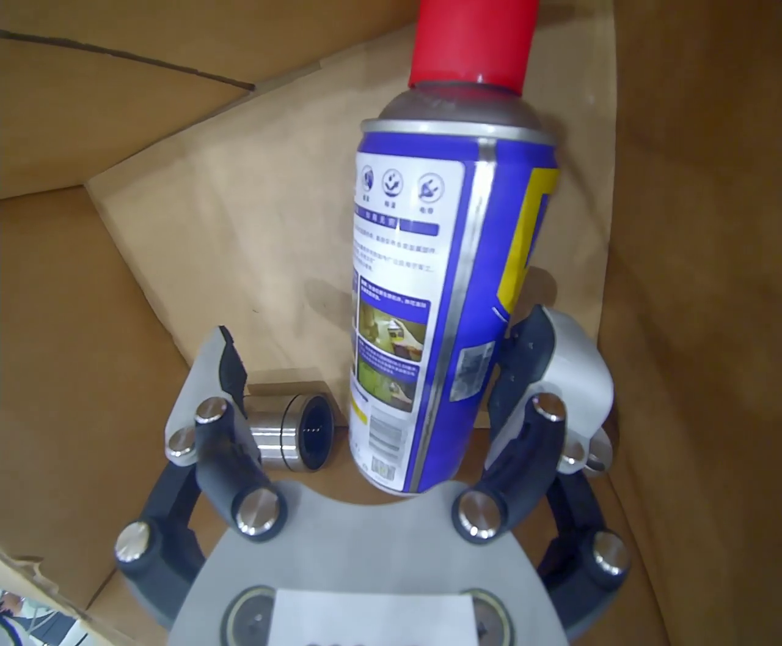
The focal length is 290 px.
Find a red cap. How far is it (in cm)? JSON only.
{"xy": [479, 41], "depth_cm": 6.9}
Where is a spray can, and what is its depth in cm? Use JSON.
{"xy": [457, 171], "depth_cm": 6.9}
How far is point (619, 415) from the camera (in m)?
0.138
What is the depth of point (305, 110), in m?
0.128
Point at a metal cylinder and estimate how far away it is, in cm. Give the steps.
Position in the image: (291, 429)
Edge pixels: (288, 395), (291, 470)
Apparent size = √((291 − 288)² + (470 − 395)²) = 75 px
Physical size ≈ 4.7 cm
Distance from the camera = focal length × physical size ÷ apparent size = 290 × 4.7 ÷ 75 = 18.2 cm
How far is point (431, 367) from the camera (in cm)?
10.2
